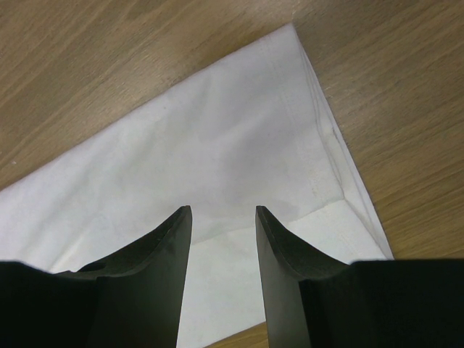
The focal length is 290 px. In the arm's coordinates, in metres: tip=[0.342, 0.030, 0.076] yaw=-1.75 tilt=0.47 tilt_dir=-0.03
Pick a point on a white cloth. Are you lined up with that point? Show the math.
White cloth: at (242, 137)
Spot straight below the gripper: (231, 169)
Offset right in the image ≈ 0.008 m
Offset up in the image ≈ 0.024 m
Image right, in the arm's axes = (cos(yaw), sin(yaw)) = (cos(-1.75), sin(-1.75)) = (-0.178, -0.984)
Image up, in the arm's axes = (-sin(yaw), cos(yaw)) = (0.984, -0.178)
Move = offset right * image right + offset up * image up = 0.008 * (-0.178, -0.984) + 0.024 * (0.984, -0.178) = (0.022, -0.012) m
New position = tip + move = (0.342, 0.030) + (0.022, -0.012) = (0.364, 0.018) m
Distance to move = sqrt(0.022^2 + (-0.012)^2) = 0.025 m
Lined up (within 0.02 m)? 0.025 >= 0.02, so no
